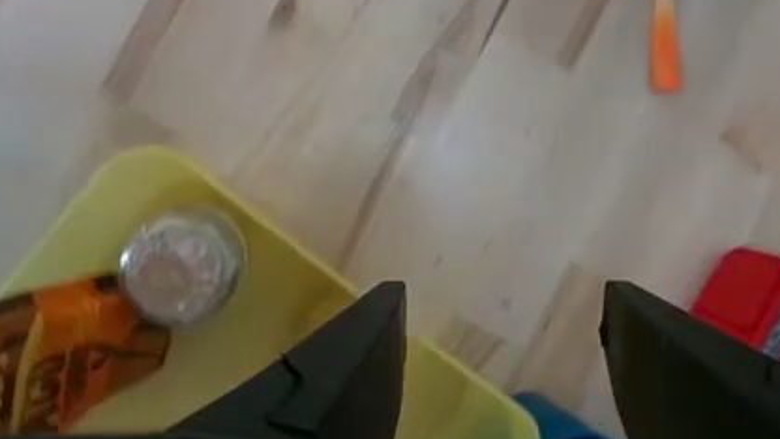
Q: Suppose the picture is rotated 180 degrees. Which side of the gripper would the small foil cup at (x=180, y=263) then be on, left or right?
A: right
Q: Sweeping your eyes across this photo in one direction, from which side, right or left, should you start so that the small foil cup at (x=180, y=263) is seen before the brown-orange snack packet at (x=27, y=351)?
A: right
